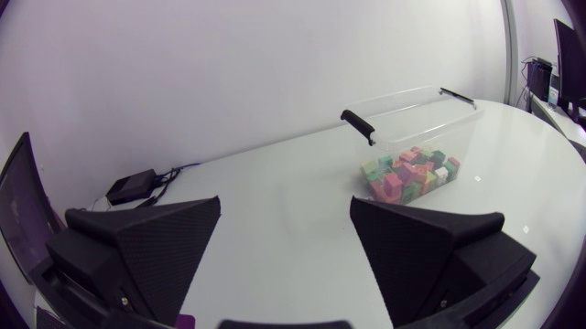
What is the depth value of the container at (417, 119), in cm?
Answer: The container at (417, 119) sits about 44cm away.
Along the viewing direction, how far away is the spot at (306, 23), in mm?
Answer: 567mm.
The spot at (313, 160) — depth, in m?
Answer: About 0.59m from the camera.
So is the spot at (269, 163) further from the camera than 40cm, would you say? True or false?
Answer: true
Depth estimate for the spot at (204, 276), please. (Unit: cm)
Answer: I'd estimate 33cm.
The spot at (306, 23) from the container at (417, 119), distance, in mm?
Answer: About 435mm.
